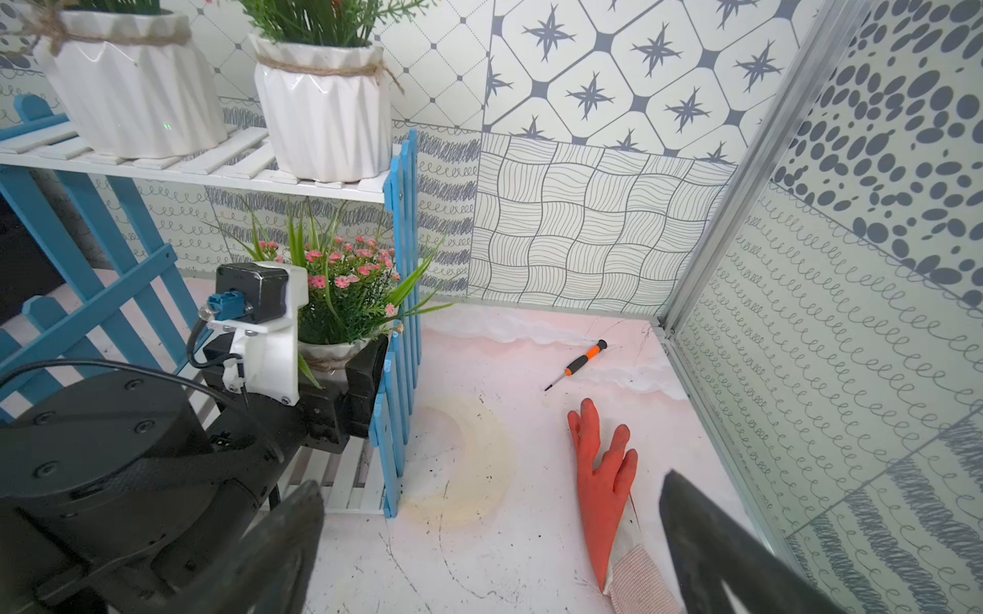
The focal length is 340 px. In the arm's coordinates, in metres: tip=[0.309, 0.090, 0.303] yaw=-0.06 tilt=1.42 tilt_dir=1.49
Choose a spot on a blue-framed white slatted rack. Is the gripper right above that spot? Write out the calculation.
Blue-framed white slatted rack: pixel (356, 478)
Where the gripper would land: below the image
Offset right in the image ≈ -0.108 m
Offset up in the image ≈ 0.142 m
Image right, in the arm's axes = (cos(yaw), sin(yaw)) = (cos(-0.06), sin(-0.06)) = (0.998, -0.060)
Image up, in the arm's axes = (-sin(yaw), cos(yaw)) = (0.060, 0.998)
Move = offset right × image right + offset up × image up = -0.108 × (0.998, -0.060) + 0.142 × (0.060, 0.998) = (-0.099, 0.148) m
Goal = tip + move = (0.309, 0.090) + (-0.099, 0.148) = (0.210, 0.238) m
Distance to move = √((-0.099)² + 0.148²) = 0.178 m
Lined up (within 0.02 m)? 0.178 ≥ 0.02, so no
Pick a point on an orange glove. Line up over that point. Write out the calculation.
Orange glove: pixel (605, 484)
Where the gripper would land: below the image
Offset right in the image ≈ 0.156 m
Offset up in the image ≈ 0.149 m
Image right, in the arm's axes = (cos(yaw), sin(yaw)) = (cos(-0.06), sin(-0.06)) = (0.998, -0.060)
Image up, in the arm's axes = (-sin(yaw), cos(yaw)) = (0.060, 0.998)
Move = offset right × image right + offset up × image up = 0.156 × (0.998, -0.060) + 0.149 × (0.060, 0.998) = (0.165, 0.139) m
Goal = tip + move = (0.309, 0.090) + (0.165, 0.139) = (0.474, 0.229) m
Distance to move = √(0.165² + 0.139²) = 0.216 m
Lined up before the move (within 0.02 m)? 0.216 ≥ 0.02, so no
